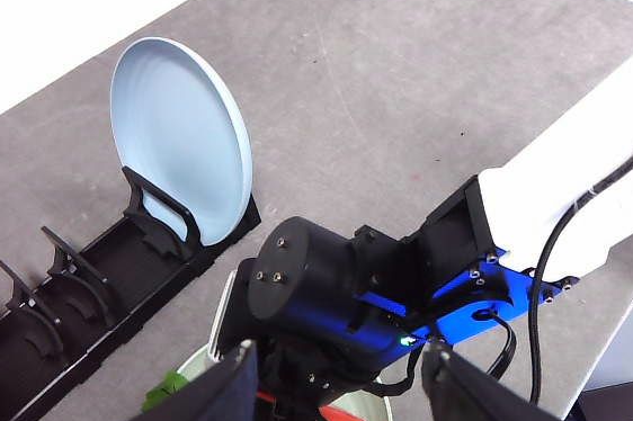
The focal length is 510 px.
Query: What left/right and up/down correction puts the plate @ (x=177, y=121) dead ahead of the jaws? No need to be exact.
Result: 162 millimeters left and 18 millimeters up
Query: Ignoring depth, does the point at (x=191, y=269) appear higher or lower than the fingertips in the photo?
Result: higher
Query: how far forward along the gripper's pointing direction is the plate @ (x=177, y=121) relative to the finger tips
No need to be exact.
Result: 404 millimeters
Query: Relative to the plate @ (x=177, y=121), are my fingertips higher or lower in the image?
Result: lower
